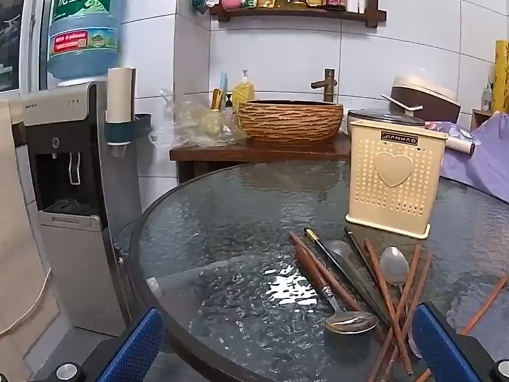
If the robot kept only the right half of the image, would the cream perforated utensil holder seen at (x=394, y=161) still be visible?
yes
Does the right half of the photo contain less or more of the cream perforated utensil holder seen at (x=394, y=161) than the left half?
more
